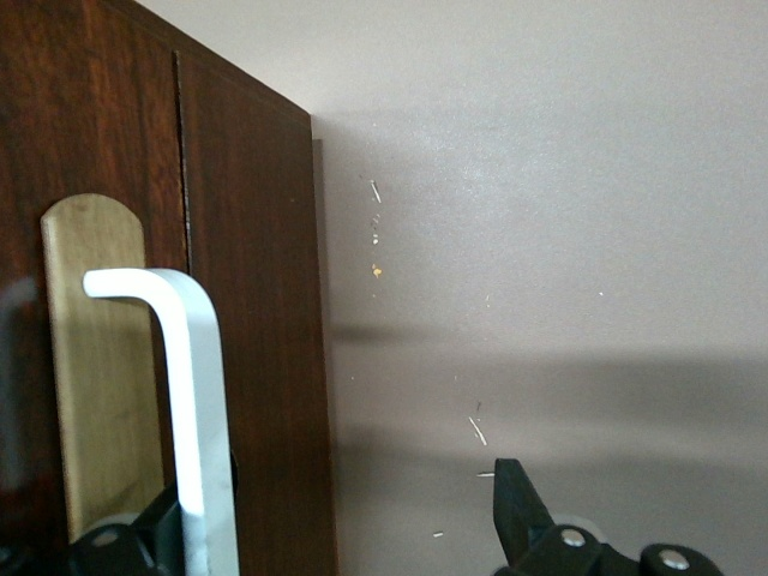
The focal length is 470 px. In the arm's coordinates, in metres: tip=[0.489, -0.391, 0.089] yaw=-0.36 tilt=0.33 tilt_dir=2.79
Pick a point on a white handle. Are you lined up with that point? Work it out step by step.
White handle: pixel (193, 409)
Going straight down, the gripper lands at: (427, 389)
Offset right in the picture ~ -0.021 m
Offset up in the picture ~ 0.038 m, ignoring height (the point only appears below the landing spot because of the viewpoint)
Picture right, in the arm's axes = (cos(yaw), sin(yaw)) = (cos(-0.36), sin(-0.36)) = (0.936, -0.352)
Picture up, in the arm's axes = (-sin(yaw), cos(yaw)) = (0.352, 0.936)
Move = offset right * picture right + offset up * picture up = -0.021 * (0.936, -0.352) + 0.038 * (0.352, 0.936) = (-0.006, 0.043) m
Goal = tip + move = (0.489, -0.391) + (-0.006, 0.043) = (0.483, -0.348) m
Length of the move = sqrt((-0.006)**2 + 0.043**2) = 0.043 m
Lined up (within 0.02 m)? 0.043 >= 0.02, so no
